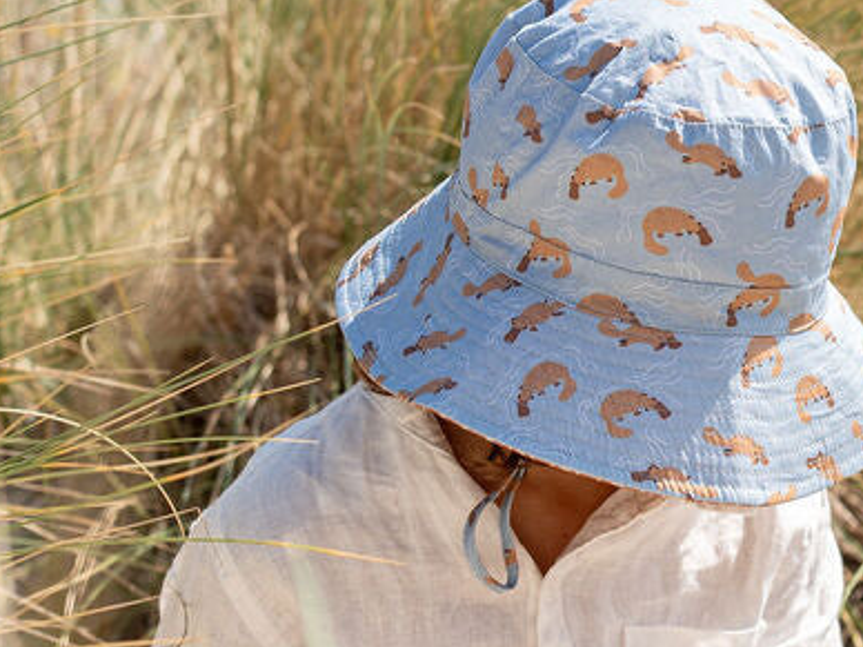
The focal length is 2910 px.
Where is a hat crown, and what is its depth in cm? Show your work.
Position in the image: (657, 143)
Endpoints: (470, 107), (852, 174)
Size in the image = sqrt((852 - 470)^2 + (174 - 107)^2) = 388 px
Actual size ≈ 17.2 cm
Distance from the camera = focal length * actual size / size in the image = 2910 * 17.2 / 388 = 129.0 cm
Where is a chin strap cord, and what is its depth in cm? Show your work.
Position in the image: (506, 532)
Endpoints: (488, 588), (523, 456)
Size in the image = sqrt((523 - 488)^2 + (588 - 456)^2) = 137 px
Actual size ≈ 6.4 cm
Distance from the camera = focal length * actual size / size in the image = 2910 * 6.4 / 137 = 135.9 cm
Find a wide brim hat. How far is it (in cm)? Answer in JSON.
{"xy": [639, 250], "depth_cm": 128.5}
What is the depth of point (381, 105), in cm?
185.4
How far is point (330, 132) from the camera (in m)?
1.889
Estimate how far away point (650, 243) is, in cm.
128.4
